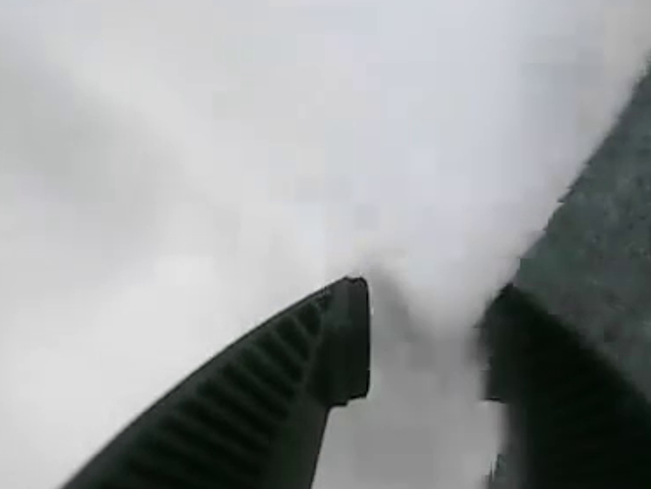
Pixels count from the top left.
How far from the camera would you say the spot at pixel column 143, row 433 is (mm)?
98 mm.

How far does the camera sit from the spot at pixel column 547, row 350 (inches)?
It's 4.4 in away.

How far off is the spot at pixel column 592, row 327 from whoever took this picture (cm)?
17.4 cm or so.

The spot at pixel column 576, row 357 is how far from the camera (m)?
The depth is 0.110 m.

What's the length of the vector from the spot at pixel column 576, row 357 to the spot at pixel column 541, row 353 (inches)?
Looks like 0.2 in.

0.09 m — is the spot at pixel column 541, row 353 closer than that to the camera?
no

